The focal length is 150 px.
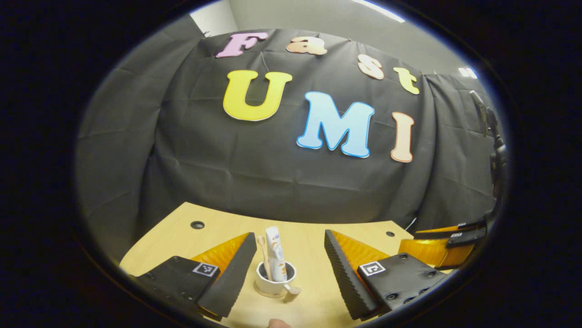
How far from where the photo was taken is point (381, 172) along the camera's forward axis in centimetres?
79.2

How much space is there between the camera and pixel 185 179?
71.3 cm

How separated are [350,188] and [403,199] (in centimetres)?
53.0

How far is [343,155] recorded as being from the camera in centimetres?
76.4

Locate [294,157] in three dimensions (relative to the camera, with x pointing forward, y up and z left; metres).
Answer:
(0.754, 0.060, -0.020)

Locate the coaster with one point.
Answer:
[273,294]

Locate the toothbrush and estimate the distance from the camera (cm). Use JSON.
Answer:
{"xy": [265, 262], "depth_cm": 28.7}

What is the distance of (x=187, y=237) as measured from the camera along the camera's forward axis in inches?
14.37

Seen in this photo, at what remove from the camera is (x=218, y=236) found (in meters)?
0.441

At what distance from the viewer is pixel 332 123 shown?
738 mm

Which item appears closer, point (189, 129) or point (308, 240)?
point (308, 240)

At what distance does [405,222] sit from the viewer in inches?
35.05

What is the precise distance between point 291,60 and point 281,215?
1.071 m

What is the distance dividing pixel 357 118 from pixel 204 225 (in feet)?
3.230

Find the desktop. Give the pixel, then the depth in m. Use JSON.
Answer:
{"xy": [309, 237], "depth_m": 0.565}

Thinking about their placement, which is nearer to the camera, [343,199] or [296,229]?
[296,229]

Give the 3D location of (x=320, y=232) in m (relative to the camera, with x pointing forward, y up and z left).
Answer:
(0.615, -0.341, -0.138)

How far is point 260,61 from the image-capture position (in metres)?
0.662

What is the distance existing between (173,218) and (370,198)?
1.074 m
